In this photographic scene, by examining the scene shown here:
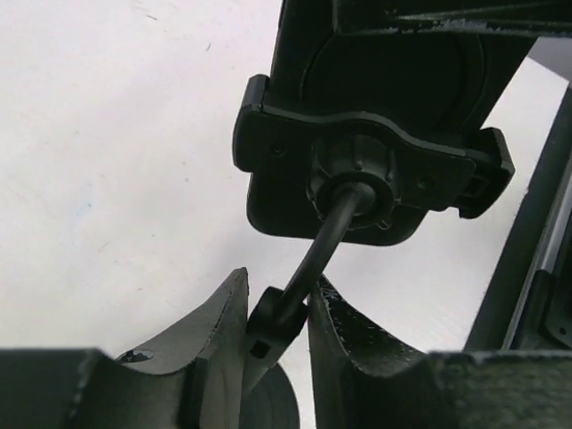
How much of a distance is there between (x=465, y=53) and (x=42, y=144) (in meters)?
0.320

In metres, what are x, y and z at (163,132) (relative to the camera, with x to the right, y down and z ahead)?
(-0.105, -0.070, 0.350)

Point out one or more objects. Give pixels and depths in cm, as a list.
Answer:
- white table (83,132): 33.5 cm
- black slab phone (383,80): 12.2 cm

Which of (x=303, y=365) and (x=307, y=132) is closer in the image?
(x=307, y=132)

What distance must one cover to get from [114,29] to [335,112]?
1.177ft

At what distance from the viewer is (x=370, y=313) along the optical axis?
30.6cm

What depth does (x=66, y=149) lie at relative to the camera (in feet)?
1.067

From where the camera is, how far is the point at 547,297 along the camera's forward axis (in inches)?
12.88

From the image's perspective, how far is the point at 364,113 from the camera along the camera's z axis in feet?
0.402

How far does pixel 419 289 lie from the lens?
323mm

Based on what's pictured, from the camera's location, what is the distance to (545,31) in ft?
0.333

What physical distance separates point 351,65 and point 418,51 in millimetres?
19

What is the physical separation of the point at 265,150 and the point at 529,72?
1.607ft

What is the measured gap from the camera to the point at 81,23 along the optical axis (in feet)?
1.291

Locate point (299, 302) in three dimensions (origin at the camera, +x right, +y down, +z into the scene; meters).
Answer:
(0.004, 0.028, 0.128)

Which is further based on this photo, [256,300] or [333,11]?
[256,300]

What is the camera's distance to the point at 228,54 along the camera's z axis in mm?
410

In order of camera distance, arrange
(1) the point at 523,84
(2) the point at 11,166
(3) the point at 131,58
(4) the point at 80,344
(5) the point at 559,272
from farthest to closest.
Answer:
(1) the point at 523,84 → (3) the point at 131,58 → (5) the point at 559,272 → (2) the point at 11,166 → (4) the point at 80,344
